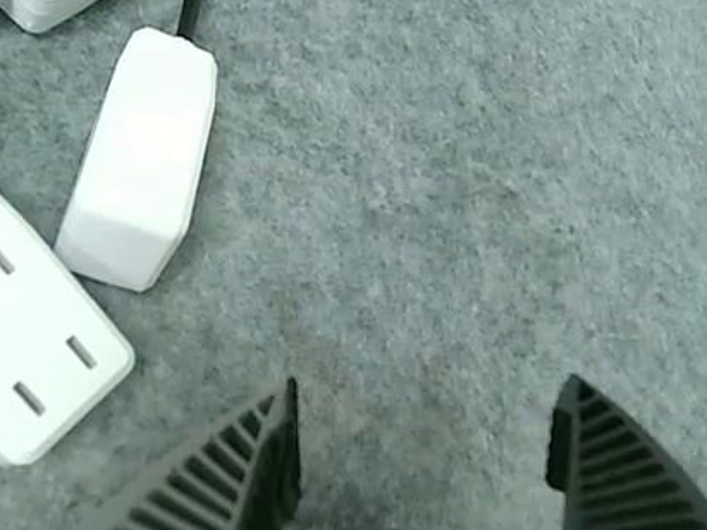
What is the true 3D distance from the little white block at (143,157) to the spot at pixel (611,181) (mm)? Digits only.
Answer:
203
What is the true 3D distance from the spot at pixel (45,80) to the spot at pixel (396,164) (mm)? Digits only.
Answer:
100
What is the true 3D distance from the spot at pixel (350,257) to the spot at pixel (480,374) (mm)? Digits only.
Answer:
53
